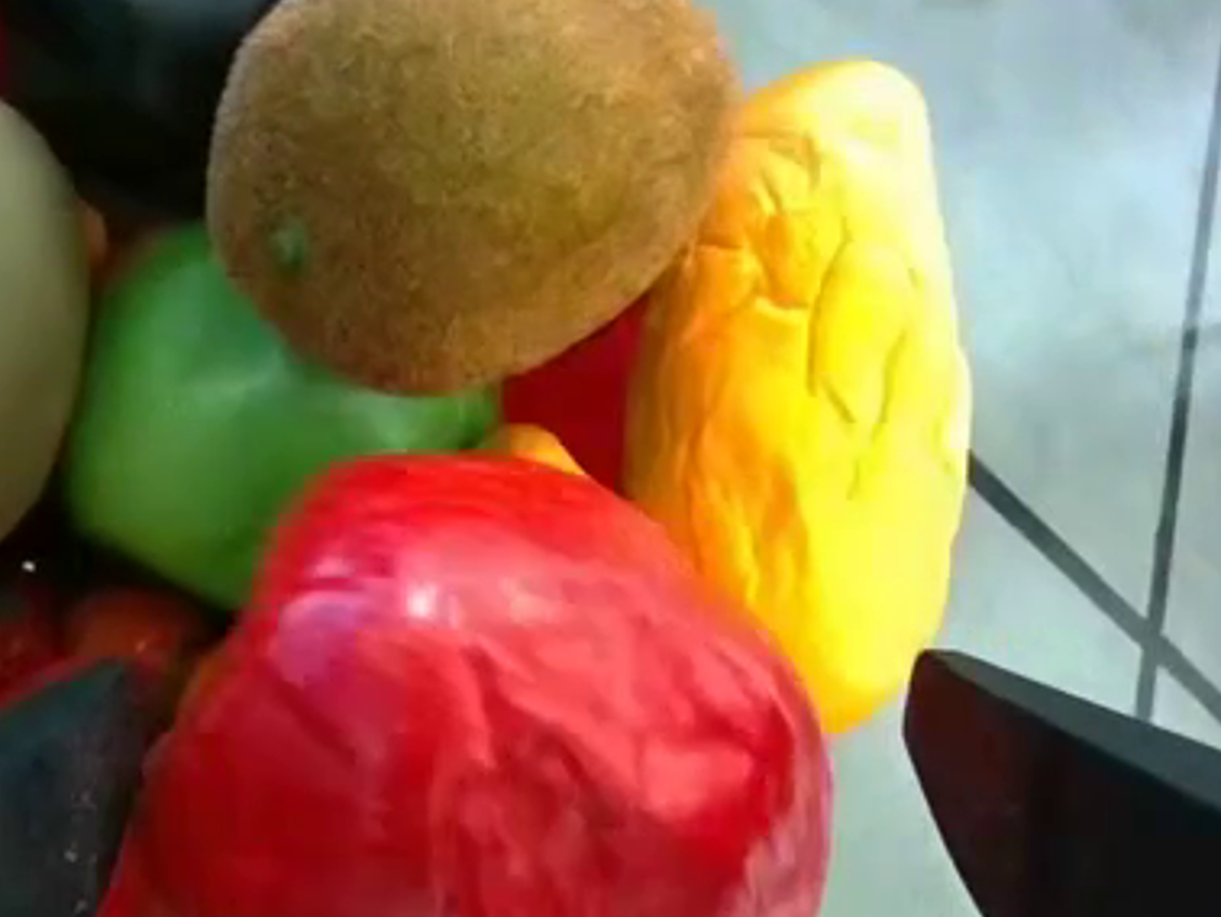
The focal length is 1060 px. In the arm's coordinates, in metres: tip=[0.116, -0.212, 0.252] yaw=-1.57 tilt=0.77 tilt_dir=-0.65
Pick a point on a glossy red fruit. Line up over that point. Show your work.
Glossy red fruit: at (492, 779)
Where the gripper would land: (556, 709)
Error right in the image ≈ -0.015 m
Error up in the image ≈ -0.007 m
Image right, in the arm's axes = (cos(yaw), sin(yaw)) = (cos(-1.57), sin(-1.57)) = (0.001, -1.000)
Image up, in the arm's axes = (-sin(yaw), cos(yaw)) = (1.000, 0.001)
Move = error right * image right + error up * image up = -0.015 * (0.001, -1.000) + (-0.007) * (1.000, 0.001) = (-0.007, 0.015) m
Goal = tip + move = (0.116, -0.212) + (-0.007, 0.015) = (0.109, -0.197) m
Length of the move = sqrt((-0.007)^2 + 0.015^2) = 0.017 m
Already lined up (within 0.02 m)? 0.017 < 0.02, so yes
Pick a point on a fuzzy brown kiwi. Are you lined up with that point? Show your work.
Fuzzy brown kiwi: at (476, 153)
Where the gripper would land: (556, 709)
Error right in the image ≈ -0.011 m
Error up in the image ≈ 0.060 m
Image right, in the arm's axes = (cos(yaw), sin(yaw)) = (cos(-1.57), sin(-1.57)) = (0.001, -1.000)
Image up, in the arm's axes = (-sin(yaw), cos(yaw)) = (1.000, 0.001)
Move = error right * image right + error up * image up = -0.011 * (0.001, -1.000) + 0.060 * (1.000, 0.001) = (0.060, 0.011) m
Goal = tip + move = (0.116, -0.212) + (0.060, 0.011) = (0.176, -0.201) m
Length of the move = sqrt(0.060^2 + 0.011^2) = 0.061 m
Lined up (within 0.02 m)? 0.061 >= 0.02, so no
